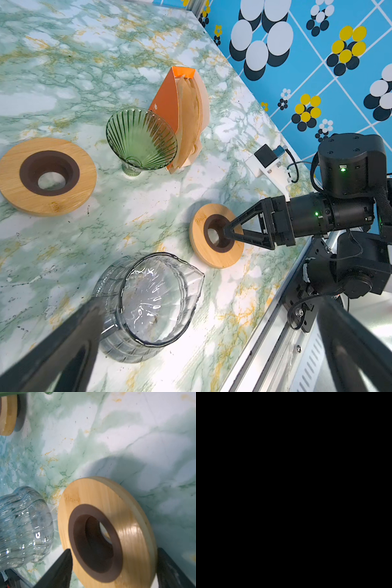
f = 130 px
Where along the depth axis is the point at (x=88, y=445), counting from the camera? Roughly is fine.

0.13 metres

Checking: how far is the point at (x=63, y=447) from my camera right now? Roughly is fine.

0.16 metres

i need the depth for the point at (x=75, y=560)
Roughly is fine.

0.13 metres

What's the camera's distance to the point at (x=106, y=545)? Roughly is fine.

0.13 metres

What's the depth to the point at (x=41, y=493)? Roughly is fine.

0.21 metres

What distance is the point at (x=137, y=476) from the camera at? Roughly is fine.

0.10 metres

From the viewpoint of this shot, is the point at (x=129, y=524) under 0.05 metres away?

No

